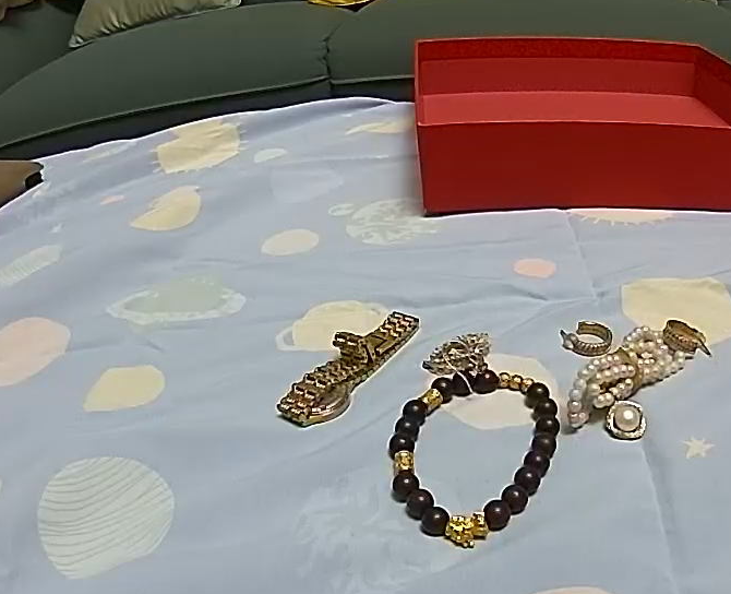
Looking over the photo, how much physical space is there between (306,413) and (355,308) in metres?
0.070

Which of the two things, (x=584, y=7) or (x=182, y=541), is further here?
(x=584, y=7)

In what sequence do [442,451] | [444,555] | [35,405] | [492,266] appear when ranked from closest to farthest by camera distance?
[444,555] < [442,451] < [35,405] < [492,266]

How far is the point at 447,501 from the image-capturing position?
0.625 ft

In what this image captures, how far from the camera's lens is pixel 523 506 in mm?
183

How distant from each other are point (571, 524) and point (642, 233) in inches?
7.38

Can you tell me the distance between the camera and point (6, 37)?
4.104 feet

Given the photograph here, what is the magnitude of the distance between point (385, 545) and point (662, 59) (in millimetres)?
494

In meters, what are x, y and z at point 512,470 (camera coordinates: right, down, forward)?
(0.045, 0.052, 0.198)

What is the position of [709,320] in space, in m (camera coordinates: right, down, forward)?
(0.139, 0.004, 0.252)

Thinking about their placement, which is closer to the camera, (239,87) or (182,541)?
(182,541)

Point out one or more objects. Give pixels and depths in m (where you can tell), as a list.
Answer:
- pearl strand (624, 378)
- gold watch (344, 381): 0.242 m
- green sofa (223, 50): 1.070 m
- dark bead bracelet (470, 452)
- red tray (627, 156): 0.325 m
- blue planet-print tablecloth (202, 553): 0.185 m

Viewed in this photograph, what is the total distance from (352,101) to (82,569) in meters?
0.442

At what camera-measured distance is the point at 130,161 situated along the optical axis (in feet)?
1.620

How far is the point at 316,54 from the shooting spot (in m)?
1.040

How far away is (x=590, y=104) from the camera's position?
0.505m

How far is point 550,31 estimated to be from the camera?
0.969 meters

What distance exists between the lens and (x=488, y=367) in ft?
0.778
